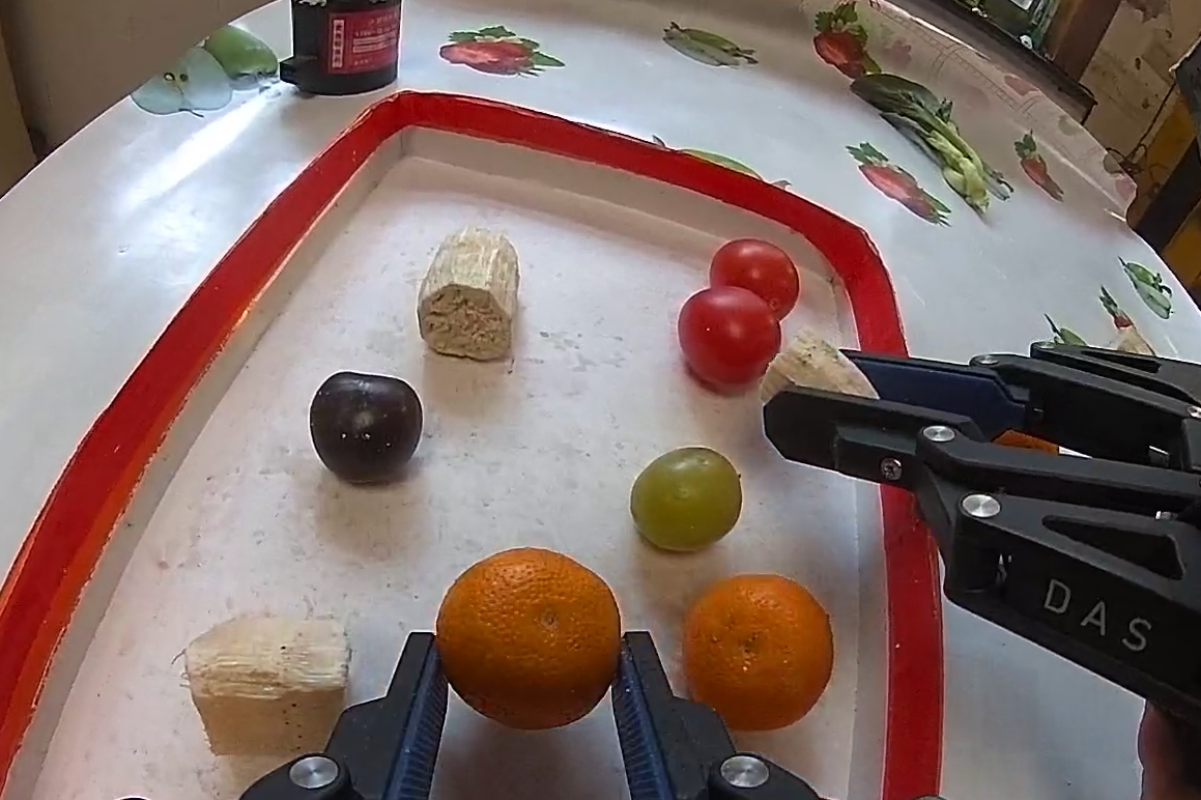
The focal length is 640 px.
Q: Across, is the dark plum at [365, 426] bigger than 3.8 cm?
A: No.
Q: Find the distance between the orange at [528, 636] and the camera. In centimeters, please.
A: 10.5
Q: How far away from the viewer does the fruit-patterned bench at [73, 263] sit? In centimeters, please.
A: 18.4
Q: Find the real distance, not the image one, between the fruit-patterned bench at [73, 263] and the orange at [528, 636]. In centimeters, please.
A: 21.5
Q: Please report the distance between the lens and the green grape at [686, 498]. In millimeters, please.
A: 147
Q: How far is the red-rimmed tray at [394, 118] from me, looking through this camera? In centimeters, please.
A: 22.1
